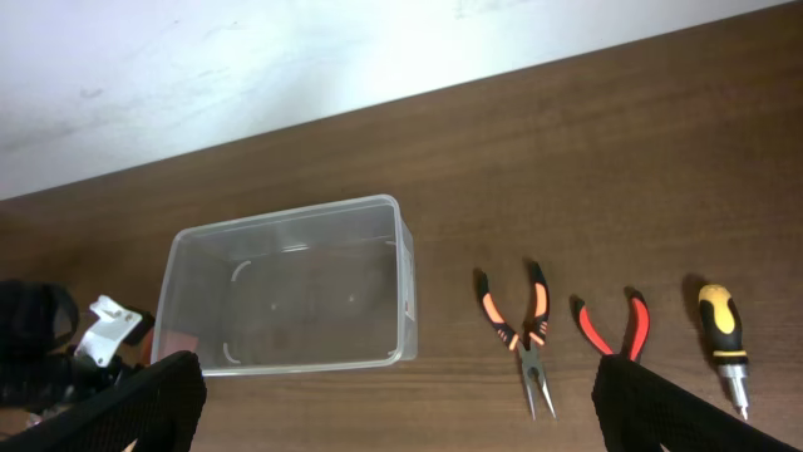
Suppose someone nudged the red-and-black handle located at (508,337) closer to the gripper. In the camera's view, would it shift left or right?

Left.

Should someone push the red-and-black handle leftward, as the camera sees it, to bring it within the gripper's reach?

Yes.

